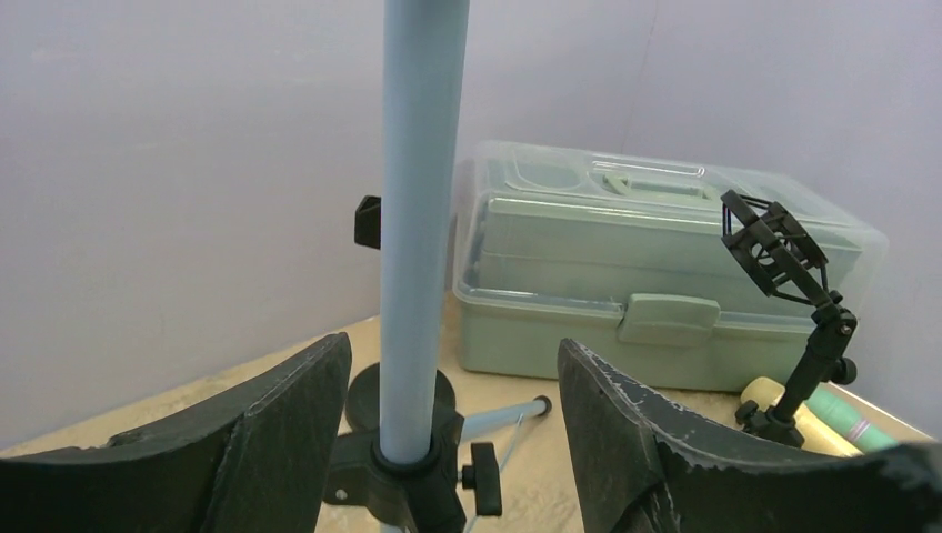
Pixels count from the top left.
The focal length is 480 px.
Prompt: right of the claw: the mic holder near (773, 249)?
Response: Yes.

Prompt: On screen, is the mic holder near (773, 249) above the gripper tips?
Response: Yes.

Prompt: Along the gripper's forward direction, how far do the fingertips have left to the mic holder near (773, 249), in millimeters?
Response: 127 mm ahead.

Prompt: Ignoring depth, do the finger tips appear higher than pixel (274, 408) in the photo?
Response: Yes.

